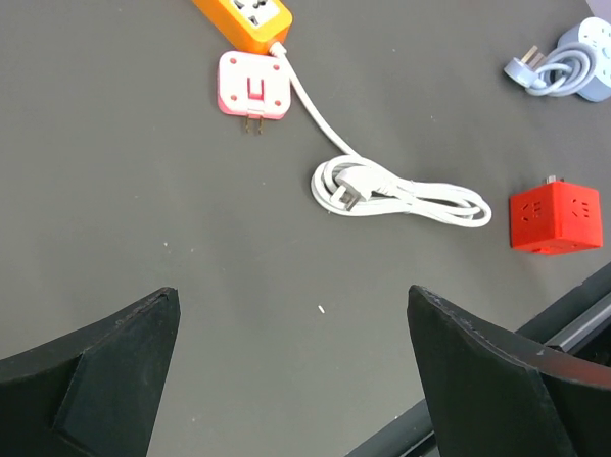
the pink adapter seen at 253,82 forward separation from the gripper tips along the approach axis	258 mm
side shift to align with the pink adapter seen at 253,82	left: 35 mm
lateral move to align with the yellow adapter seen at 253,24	left: 35 mm
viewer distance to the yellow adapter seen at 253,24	350 mm
